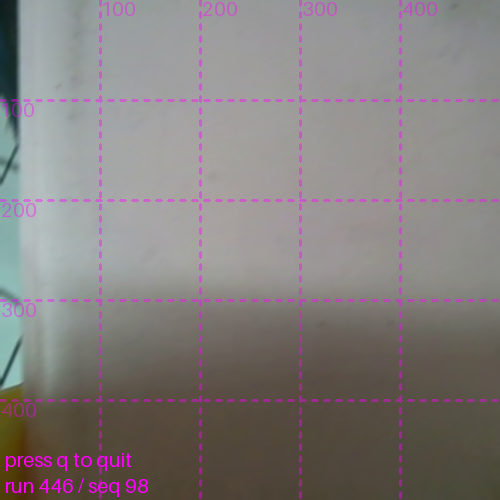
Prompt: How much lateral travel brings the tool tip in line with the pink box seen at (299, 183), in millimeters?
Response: left by 2 mm

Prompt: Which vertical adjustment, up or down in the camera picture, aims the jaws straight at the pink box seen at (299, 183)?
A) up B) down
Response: A) up

